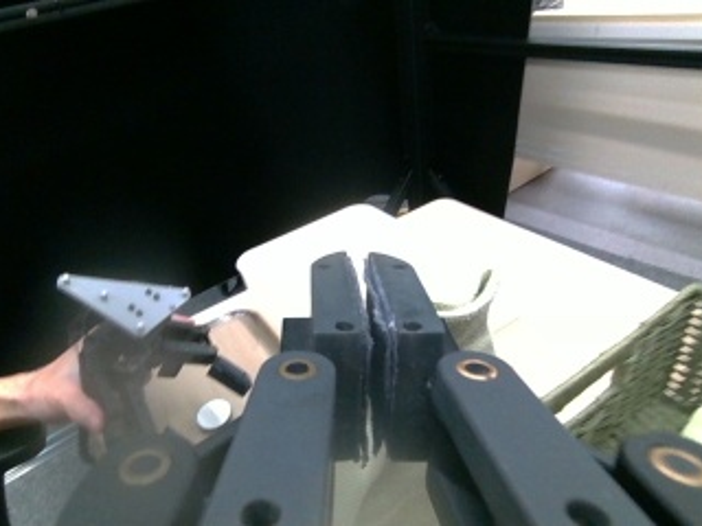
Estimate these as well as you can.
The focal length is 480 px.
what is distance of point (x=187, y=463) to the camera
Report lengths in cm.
5.5 cm or so.
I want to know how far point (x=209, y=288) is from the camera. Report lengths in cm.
It's about 144.3 cm away.
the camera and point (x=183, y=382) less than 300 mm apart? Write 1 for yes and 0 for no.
0
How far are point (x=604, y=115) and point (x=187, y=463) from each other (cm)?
My estimate is 179.2 cm.
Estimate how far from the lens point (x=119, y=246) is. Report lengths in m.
The camera is 1.226 m from point (x=119, y=246).
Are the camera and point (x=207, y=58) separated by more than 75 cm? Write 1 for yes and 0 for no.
1
